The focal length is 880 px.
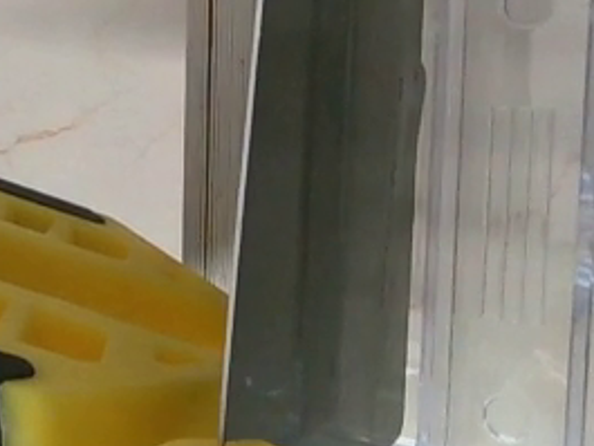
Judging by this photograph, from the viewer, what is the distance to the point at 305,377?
117 millimetres

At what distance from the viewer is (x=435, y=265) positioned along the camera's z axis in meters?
0.212

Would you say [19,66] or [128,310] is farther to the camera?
[19,66]

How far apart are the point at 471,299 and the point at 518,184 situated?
0.029 m

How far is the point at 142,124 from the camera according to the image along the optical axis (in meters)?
0.251

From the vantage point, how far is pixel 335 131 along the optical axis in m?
0.118

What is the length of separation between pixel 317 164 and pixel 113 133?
0.507 feet

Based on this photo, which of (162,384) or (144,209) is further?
(144,209)

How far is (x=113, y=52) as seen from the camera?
0.253m

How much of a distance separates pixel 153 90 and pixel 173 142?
0.016 m

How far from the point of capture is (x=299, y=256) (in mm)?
112

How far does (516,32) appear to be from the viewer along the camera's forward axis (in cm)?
19.6

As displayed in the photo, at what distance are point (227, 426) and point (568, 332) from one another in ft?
0.395

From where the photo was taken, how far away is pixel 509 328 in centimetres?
20.5

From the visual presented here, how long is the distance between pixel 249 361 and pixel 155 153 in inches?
6.10

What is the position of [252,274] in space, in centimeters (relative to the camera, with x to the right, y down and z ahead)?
(-0.5, 0.6, 10.1)

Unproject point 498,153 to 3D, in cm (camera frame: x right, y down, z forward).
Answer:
(4.5, -1.6, 20.1)

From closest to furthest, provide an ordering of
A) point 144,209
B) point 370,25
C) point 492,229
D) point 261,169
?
point 261,169 < point 370,25 < point 492,229 < point 144,209

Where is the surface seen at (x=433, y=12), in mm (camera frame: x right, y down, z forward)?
(31, -49, 205)

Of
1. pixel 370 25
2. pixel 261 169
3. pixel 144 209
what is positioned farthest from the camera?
pixel 144 209

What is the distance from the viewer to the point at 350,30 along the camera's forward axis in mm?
120

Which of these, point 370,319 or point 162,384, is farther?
point 370,319

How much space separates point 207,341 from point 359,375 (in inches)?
0.91
